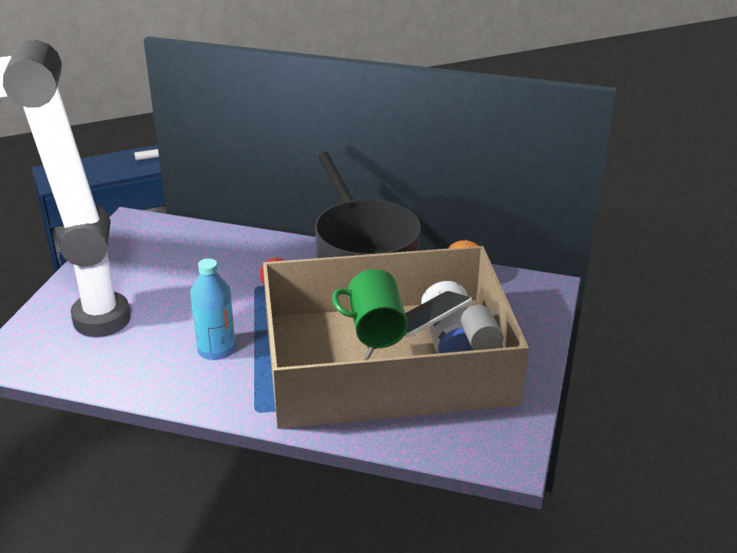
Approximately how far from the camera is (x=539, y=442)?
151.0 cm

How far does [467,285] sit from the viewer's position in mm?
1795

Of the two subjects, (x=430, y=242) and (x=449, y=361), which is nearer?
(x=449, y=361)

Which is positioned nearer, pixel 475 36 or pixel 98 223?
pixel 98 223

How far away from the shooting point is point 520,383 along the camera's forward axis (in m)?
1.552

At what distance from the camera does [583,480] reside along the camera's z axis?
256.1 cm

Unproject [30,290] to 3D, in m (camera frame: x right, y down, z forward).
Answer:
(-1.147, 0.048, 3.270)

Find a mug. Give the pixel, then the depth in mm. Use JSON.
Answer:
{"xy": [371, 298], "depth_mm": 1541}

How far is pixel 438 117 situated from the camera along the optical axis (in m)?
2.026

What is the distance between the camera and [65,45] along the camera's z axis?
413.5cm

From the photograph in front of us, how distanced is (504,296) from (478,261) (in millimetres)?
157

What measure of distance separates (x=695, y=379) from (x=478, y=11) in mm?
2595

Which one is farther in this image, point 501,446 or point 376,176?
point 376,176

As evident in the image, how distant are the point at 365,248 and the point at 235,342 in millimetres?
392

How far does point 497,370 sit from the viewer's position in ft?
5.019

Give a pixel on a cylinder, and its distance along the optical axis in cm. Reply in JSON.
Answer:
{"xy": [481, 328], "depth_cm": 152.2}

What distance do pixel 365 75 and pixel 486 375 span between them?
780 mm

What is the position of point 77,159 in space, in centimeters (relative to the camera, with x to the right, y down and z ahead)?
(-47.3, -19.1, 157.0)

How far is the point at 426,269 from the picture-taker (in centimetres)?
176.1
